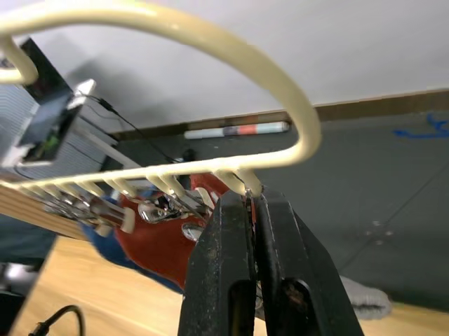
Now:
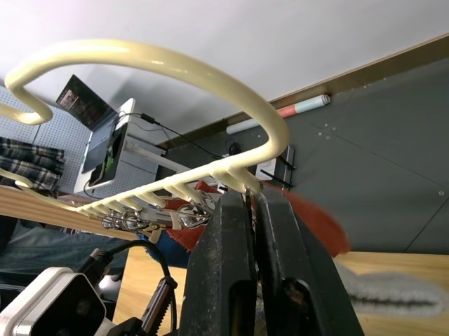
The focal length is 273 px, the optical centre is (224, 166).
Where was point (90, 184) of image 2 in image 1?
[25, 161]
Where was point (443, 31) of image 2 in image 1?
[392, 92]
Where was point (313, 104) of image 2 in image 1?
[273, 129]
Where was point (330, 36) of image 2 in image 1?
[301, 70]
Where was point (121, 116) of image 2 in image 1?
[76, 96]
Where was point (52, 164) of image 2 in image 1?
out of view
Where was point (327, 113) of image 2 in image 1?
[283, 140]
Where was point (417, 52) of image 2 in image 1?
[370, 104]
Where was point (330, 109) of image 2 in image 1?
[287, 136]
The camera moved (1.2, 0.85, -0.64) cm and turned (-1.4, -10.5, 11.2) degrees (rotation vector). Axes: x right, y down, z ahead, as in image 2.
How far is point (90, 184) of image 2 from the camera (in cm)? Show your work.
Same point in image 1: (25, 161)
Lens distortion: small
With the camera's turn undone = (25, 161) rotated by (1.4, 10.5, -11.2) degrees = (95, 185)
Parallax in x = 95 - 90 = 5 px, too small to triangulate
Estimated depth ~ 117.5 cm
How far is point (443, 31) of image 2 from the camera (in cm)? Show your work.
Same point in image 1: (392, 92)
Lens distortion: small
With the camera's turn undone = (392, 92) rotated by (1.4, 10.5, -11.2) degrees = (450, 32)
Parallax in x = 450 - 443 = 7 px, too small to triangulate
Estimated depth ~ 82.8 cm
